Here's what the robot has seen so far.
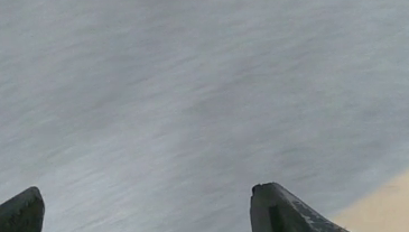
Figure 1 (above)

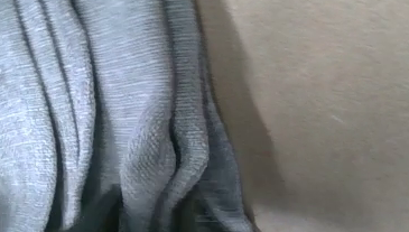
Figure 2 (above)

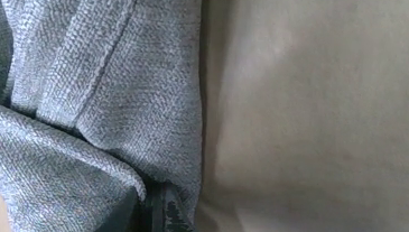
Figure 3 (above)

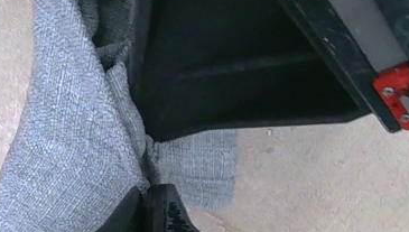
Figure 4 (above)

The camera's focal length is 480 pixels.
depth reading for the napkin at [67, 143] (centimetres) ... 14.4
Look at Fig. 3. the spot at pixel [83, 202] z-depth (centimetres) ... 14.1
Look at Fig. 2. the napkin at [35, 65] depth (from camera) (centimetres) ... 15.4
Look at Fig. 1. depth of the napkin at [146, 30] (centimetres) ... 24.8
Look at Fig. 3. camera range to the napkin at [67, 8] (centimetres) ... 11.0
